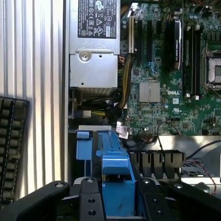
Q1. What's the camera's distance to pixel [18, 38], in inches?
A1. Somewhere near 15.4 in.

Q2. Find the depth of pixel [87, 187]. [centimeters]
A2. Somewhere near 9.6 cm.

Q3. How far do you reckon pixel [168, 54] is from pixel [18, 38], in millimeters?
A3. Approximately 321 mm.

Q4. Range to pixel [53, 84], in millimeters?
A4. The depth is 399 mm.

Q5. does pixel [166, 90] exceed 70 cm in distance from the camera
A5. no

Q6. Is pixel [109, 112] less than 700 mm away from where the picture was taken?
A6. yes

